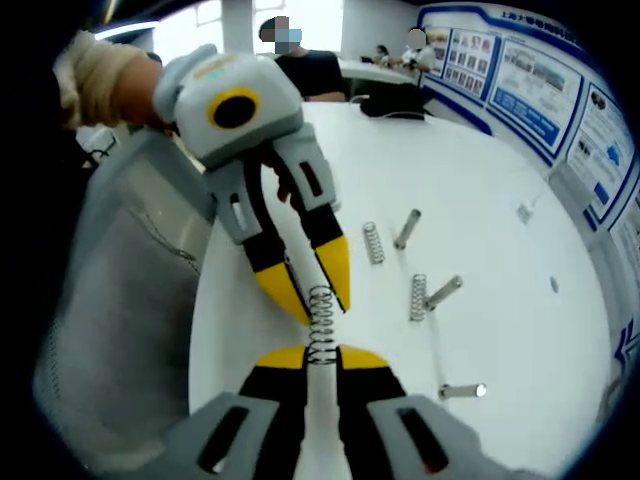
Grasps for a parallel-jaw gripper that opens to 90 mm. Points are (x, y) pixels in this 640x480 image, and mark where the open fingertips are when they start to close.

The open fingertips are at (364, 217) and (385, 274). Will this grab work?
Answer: Yes

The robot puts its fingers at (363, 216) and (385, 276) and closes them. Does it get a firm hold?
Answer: Yes

